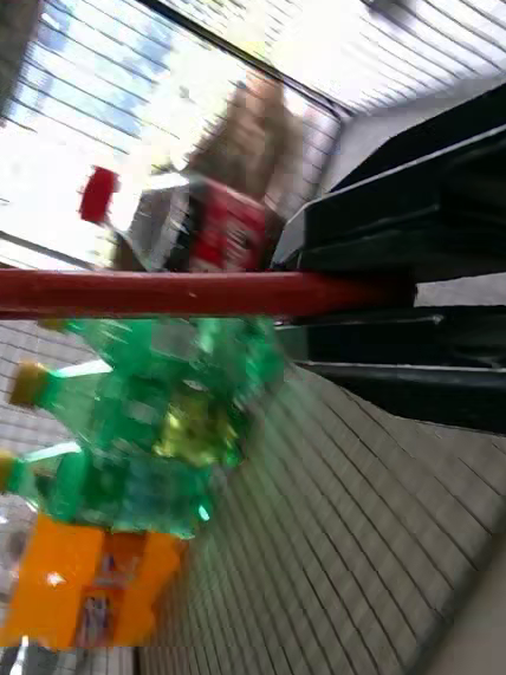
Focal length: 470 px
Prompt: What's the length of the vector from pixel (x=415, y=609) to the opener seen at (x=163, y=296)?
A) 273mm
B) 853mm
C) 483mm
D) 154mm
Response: D

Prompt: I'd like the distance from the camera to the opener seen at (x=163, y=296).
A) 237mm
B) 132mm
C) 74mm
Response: C

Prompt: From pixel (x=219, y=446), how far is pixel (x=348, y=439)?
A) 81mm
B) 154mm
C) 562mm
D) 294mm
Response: B

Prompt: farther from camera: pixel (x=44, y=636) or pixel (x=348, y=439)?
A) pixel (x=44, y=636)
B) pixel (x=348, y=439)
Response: A

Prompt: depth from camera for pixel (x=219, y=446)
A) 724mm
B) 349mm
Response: B

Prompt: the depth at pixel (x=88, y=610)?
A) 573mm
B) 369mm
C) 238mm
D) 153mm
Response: B

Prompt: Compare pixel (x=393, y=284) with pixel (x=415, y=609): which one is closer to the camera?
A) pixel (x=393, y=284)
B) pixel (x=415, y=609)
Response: A

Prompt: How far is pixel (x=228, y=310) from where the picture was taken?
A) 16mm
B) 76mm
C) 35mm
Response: B

